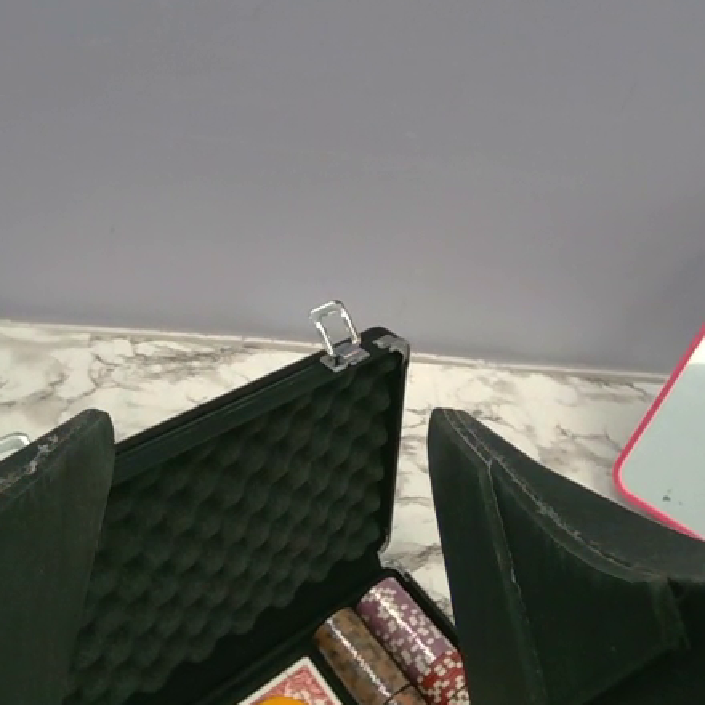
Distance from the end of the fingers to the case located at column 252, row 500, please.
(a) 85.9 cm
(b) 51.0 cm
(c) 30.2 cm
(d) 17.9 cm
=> c
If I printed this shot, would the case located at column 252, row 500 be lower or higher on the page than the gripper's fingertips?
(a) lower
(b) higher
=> a
